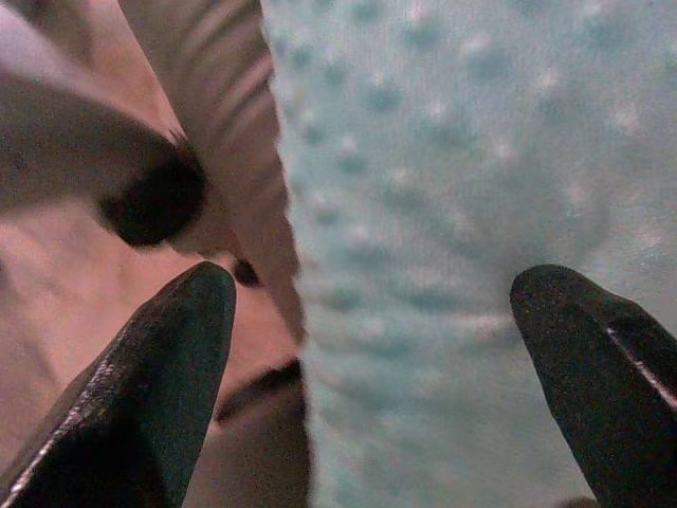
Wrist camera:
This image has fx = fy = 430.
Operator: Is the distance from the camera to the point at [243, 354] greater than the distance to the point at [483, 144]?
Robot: Yes.
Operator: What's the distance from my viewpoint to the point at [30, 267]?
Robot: The camera is 93.6 centimeters from the point at [30, 267].
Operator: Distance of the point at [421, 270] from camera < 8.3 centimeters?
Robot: No.
